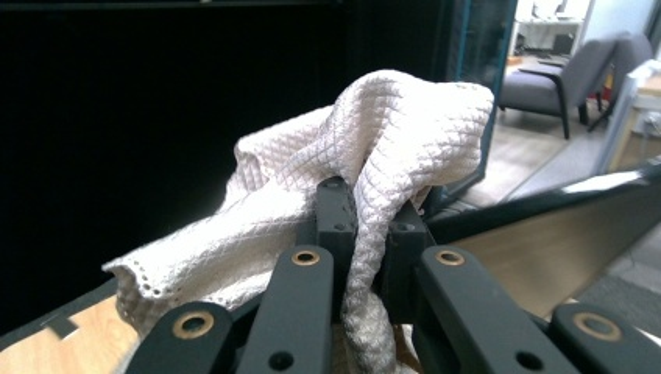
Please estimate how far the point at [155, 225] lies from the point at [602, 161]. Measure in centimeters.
170.9 centimeters
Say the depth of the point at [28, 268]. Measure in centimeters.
91.1 centimeters
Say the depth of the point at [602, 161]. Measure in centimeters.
134.9 centimeters
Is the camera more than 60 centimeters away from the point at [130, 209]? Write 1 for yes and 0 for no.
1
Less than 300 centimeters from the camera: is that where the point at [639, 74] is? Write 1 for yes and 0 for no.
1
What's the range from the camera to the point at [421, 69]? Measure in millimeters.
1380 millimeters
